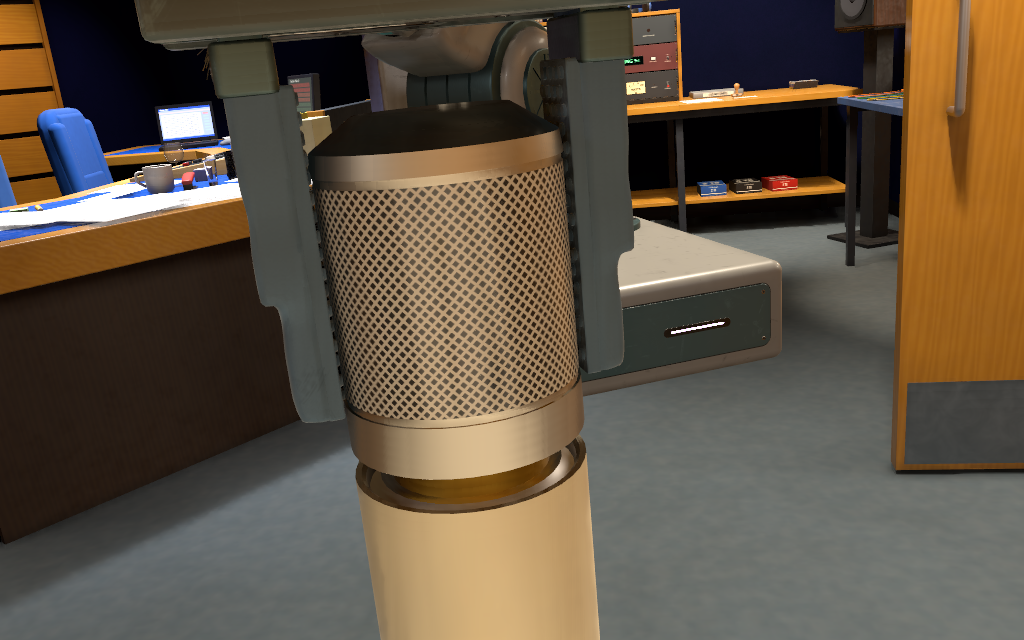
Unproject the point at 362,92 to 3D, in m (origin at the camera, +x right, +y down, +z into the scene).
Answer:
(-0.981, -1.492, 5.738)

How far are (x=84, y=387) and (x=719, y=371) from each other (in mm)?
2002

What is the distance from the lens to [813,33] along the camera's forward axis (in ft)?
17.728

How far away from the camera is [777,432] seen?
2.531m

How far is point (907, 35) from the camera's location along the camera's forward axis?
195.9cm

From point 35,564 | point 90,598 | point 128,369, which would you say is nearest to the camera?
point 90,598

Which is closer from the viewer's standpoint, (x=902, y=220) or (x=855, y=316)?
(x=902, y=220)

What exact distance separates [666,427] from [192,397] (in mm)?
1439

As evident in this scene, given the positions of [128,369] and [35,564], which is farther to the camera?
[128,369]

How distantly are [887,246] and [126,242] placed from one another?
3.714 metres

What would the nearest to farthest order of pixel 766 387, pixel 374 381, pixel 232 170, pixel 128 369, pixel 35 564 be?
pixel 374 381, pixel 35 564, pixel 128 369, pixel 766 387, pixel 232 170

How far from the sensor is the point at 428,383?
0.186 metres

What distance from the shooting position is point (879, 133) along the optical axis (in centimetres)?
451.9

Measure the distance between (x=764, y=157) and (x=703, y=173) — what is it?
1.299 ft

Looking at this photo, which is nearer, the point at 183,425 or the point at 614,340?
the point at 614,340

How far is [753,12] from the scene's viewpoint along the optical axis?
5.397 meters

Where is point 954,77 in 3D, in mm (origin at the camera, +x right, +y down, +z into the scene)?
(981, -538, 1940)

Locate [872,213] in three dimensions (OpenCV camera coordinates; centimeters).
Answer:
(190.8, -56.4, 462.9)

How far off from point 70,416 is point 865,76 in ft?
13.097

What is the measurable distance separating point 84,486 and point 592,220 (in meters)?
2.593

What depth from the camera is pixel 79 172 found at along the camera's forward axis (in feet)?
14.212

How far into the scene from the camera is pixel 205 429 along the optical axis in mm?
2704

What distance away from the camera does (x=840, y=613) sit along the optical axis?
1720mm
